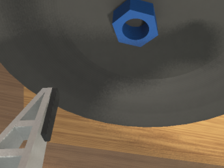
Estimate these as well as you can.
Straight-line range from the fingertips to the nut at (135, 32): 6 cm.
